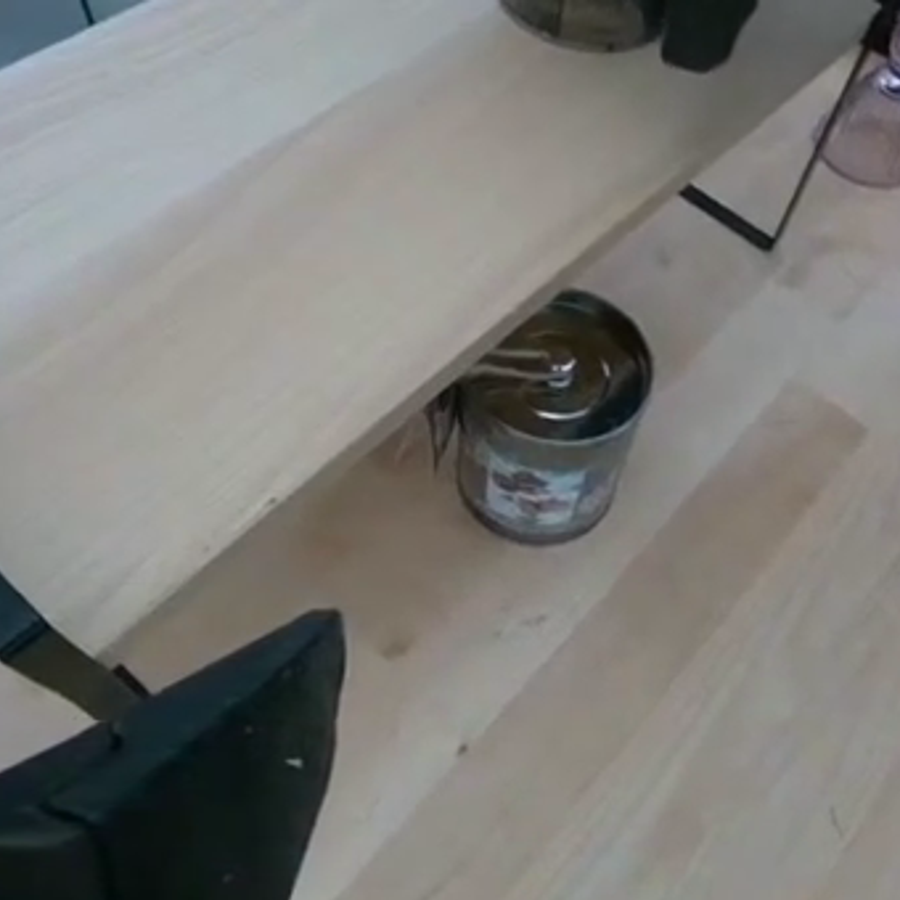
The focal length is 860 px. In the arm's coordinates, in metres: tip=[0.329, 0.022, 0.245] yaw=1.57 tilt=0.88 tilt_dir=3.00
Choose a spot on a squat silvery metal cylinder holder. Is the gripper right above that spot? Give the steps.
Squat silvery metal cylinder holder: at (557, 387)
Going straight down, the gripper lands at: (470, 859)
Offset right in the picture ~ 0.019 m
Offset up in the picture ~ 0.158 m
Picture right, in the arm's axes = (cos(yaw), sin(yaw)) = (cos(1.57), sin(1.57)) = (0.001, 1.000)
Picture up, in the arm's axes = (-sin(yaw), cos(yaw)) = (-1.000, 0.001)
Move = offset right * picture right + offset up * picture up = 0.019 * (0.001, 1.000) + 0.158 * (-1.000, 0.001) = (-0.158, 0.019) m
Target = tip + move = (0.329, 0.022) + (-0.158, 0.019) = (0.171, 0.041) m
Distance to move = sqrt((-0.158)**2 + 0.019**2) = 0.159 m
Lined up (within 0.02 m)? 0.159 >= 0.02, so no
